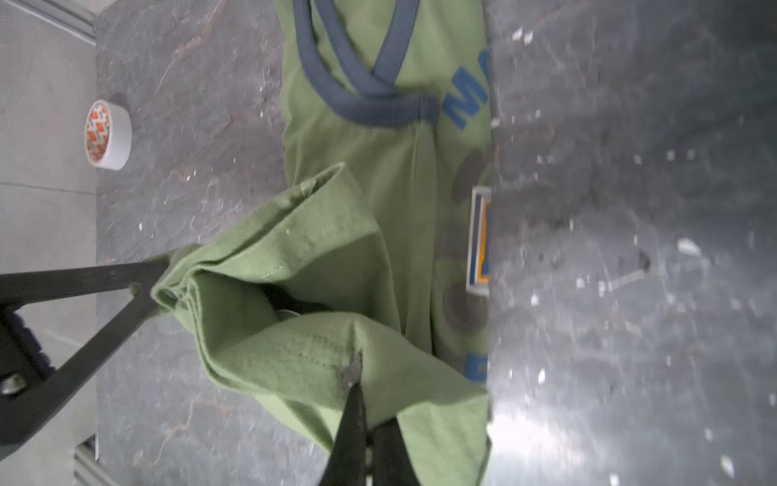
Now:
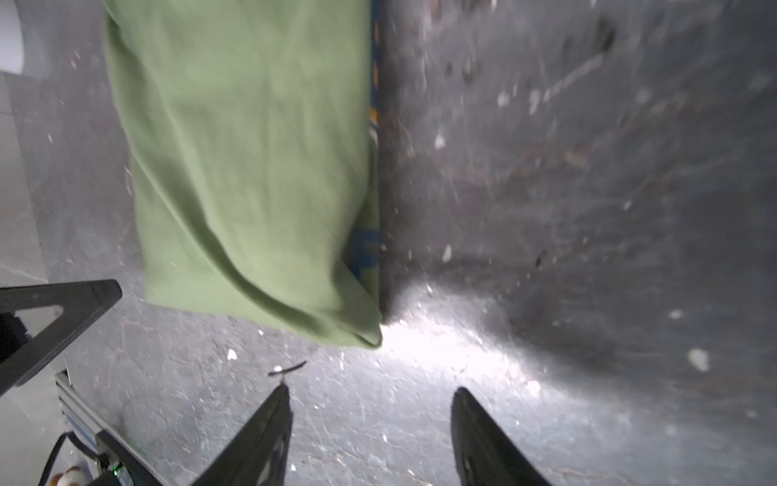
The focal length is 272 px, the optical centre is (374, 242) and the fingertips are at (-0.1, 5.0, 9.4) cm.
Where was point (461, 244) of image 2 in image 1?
[553, 370]
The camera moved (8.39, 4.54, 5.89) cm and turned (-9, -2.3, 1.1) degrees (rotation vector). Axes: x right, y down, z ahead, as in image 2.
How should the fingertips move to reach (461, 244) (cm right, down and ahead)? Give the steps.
In image 1: (553, 370)
Lens distortion: small
Without the rotation = (553, 370) rotated by (9, 2.3, -1.1) degrees = (560, 320)
Shift in x = 560 − 461 = 99 px
Pixels from centre = 560 − 374 = 186 px
Depth = (focal length × move right − pixels from centre × move ahead) / shift = (272 × 8.39 − 186 × 5.89) / 99 = (2282.08 − 1095.54) / 99 = 1186.54 / 99 = 12.0 cm
Right of the camera = (x − centre x) × depth / focal length = (461 − 374) × 12.0 / 272 = 3.8 cm
Down from the camera = (y − centre y) × depth / focal length = (244 − 242) × 12.0 / 272 = 0.1 cm
From the fingertips = (right, down, depth) − fingertips = (3.8, 0.1, 12.0) − (-0.1, 5.0, 9.4) = (3.9, -4.9, 2.6) cm
Between the fingers? no
